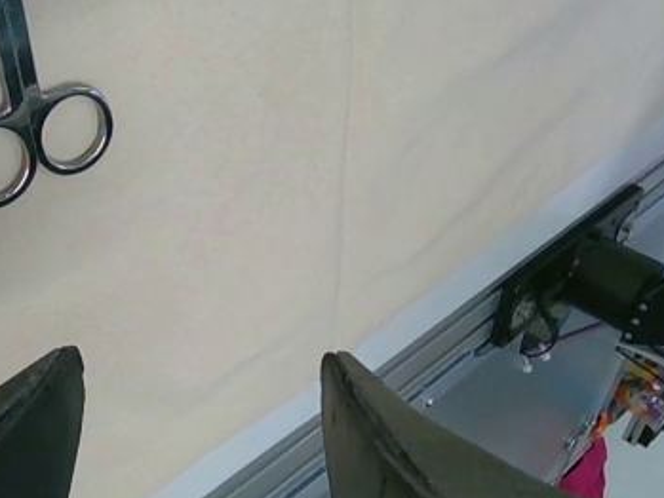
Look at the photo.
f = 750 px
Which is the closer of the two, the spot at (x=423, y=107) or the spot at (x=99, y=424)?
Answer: The spot at (x=99, y=424), I think.
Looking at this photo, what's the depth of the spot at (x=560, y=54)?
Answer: The depth is 44.1 centimetres.
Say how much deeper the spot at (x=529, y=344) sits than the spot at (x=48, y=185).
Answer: by 43.5 centimetres
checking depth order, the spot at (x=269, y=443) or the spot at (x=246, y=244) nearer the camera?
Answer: The spot at (x=246, y=244), by the look of it.
